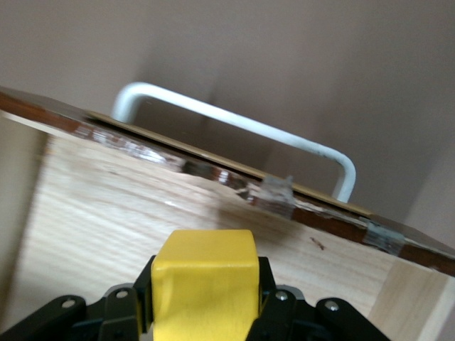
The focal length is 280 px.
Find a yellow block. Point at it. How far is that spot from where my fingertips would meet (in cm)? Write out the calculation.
Where the fingertips would meet: pixel (211, 271), depth ≈ 16.4 cm
Yellow block: pixel (204, 270), depth ≈ 12.1 cm
Forward = object depth - fingertip depth = 12.1 - 16.4 = -4.3 cm
Right of the fingertips ≈ 0.0 cm
Down from the fingertips ≈ -1.6 cm
Distance = √(forward² + right² + down²) = √((-4.3)² + 0.0² + (-1.6)²) = 4.6 cm
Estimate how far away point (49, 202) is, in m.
0.229
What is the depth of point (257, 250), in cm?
22.2
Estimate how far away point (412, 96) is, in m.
0.297
